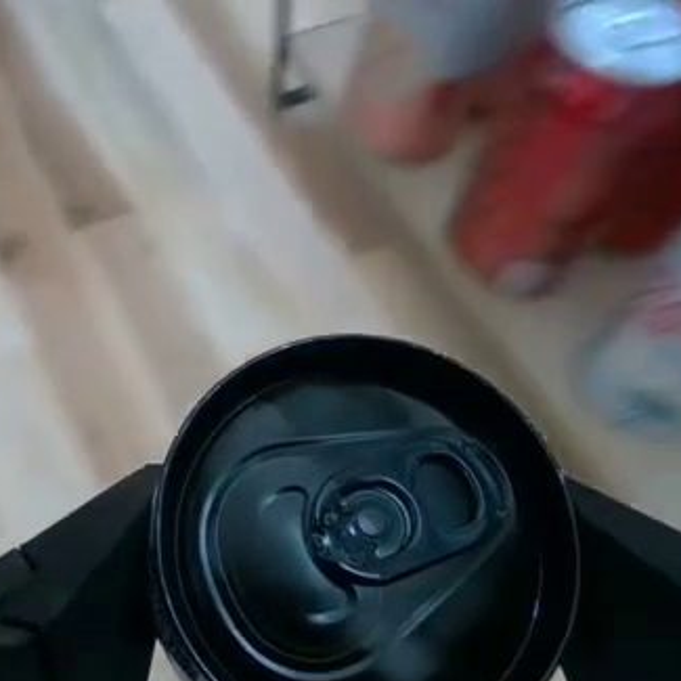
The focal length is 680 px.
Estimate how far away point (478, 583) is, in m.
0.091
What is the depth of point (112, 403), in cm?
33.9
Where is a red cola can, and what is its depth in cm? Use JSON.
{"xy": [602, 80], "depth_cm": 22.9}
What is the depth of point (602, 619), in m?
0.082
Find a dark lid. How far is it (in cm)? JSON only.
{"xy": [359, 541], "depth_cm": 9.1}
